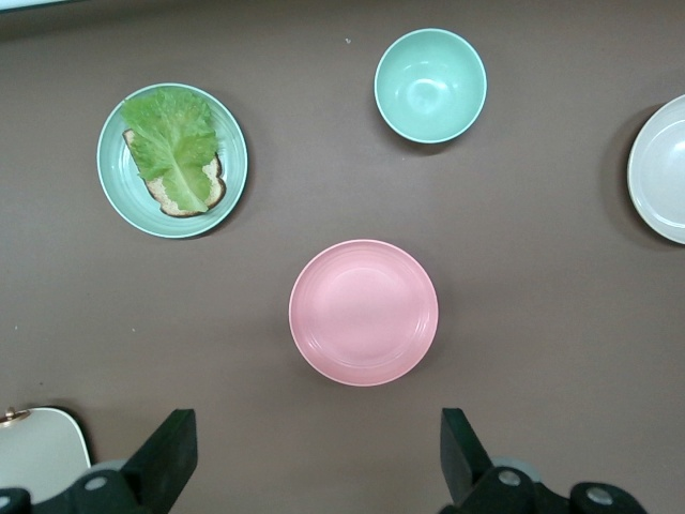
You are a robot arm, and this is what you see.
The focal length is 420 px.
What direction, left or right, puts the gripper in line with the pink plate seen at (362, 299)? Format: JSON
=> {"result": "right"}
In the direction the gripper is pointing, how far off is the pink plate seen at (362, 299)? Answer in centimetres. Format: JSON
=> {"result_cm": 40.9}
